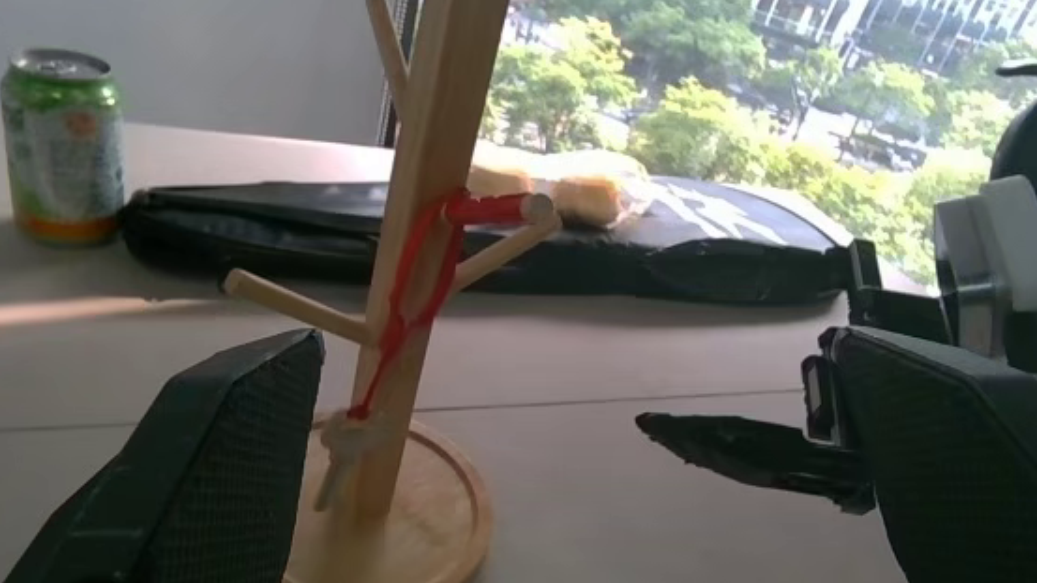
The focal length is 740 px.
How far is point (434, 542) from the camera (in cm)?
30.6
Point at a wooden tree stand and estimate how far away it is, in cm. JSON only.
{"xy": [400, 538], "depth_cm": 30.6}
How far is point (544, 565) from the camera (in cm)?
31.4
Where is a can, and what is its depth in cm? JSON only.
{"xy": [59, 94], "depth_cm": 41.2}
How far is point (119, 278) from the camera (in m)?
0.435
